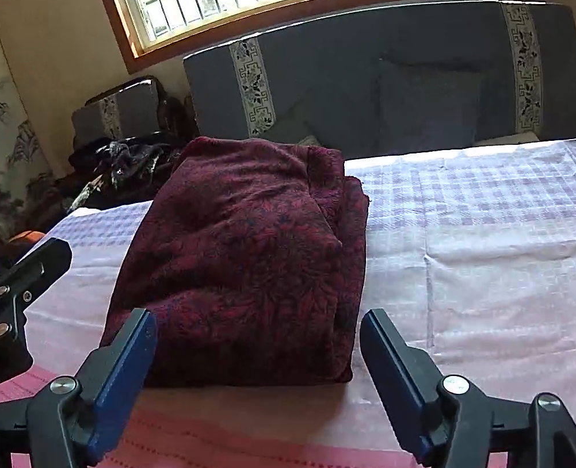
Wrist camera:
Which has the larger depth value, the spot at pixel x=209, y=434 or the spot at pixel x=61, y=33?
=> spot at pixel x=61, y=33
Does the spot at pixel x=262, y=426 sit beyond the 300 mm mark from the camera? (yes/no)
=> no
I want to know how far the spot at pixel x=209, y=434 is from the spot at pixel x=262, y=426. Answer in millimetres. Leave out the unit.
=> 41
